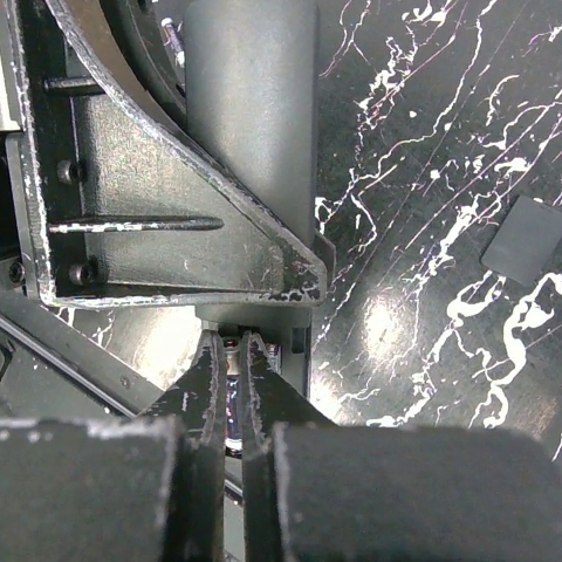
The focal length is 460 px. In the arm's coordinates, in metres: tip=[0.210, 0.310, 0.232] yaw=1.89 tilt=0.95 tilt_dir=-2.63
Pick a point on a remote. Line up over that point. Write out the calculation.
Remote: pixel (254, 141)
Going straight down, the gripper lands at: (235, 345)
Error right in the image: about 0.013 m
Error up in the image: about 0.058 m
Image right, in the arm's axes = (cos(yaw), sin(yaw)) = (cos(1.89), sin(1.89)) = (-0.314, 0.949)
Image up, in the arm's axes = (-sin(yaw), cos(yaw)) = (-0.949, -0.314)
Move = error right * image right + error up * image up = 0.013 * (-0.314, 0.949) + 0.058 * (-0.949, -0.314) = (-0.059, -0.006) m
New position = tip + move = (0.210, 0.310) + (-0.059, -0.006) = (0.151, 0.304) m
Length of the move = sqrt((-0.059)^2 + (-0.006)^2) = 0.059 m
Lined up before moving (within 0.02 m)? 0.059 >= 0.02, so no
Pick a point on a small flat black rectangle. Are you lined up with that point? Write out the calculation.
Small flat black rectangle: pixel (525, 237)
Going straight down, the gripper lands at: (235, 345)
Error right in the image: about 0.151 m
Error up in the image: about 0.062 m
Image right, in the arm's axes = (cos(yaw), sin(yaw)) = (cos(1.89), sin(1.89)) = (-0.314, 0.949)
Image up, in the arm's axes = (-sin(yaw), cos(yaw)) = (-0.949, -0.314)
Move = error right * image right + error up * image up = 0.151 * (-0.314, 0.949) + 0.062 * (-0.949, -0.314) = (-0.106, 0.124) m
New position = tip + move = (0.210, 0.310) + (-0.106, 0.124) = (0.104, 0.434) m
Length of the move = sqrt((-0.106)^2 + 0.124^2) = 0.163 m
Lined up (within 0.02 m)? 0.163 >= 0.02, so no
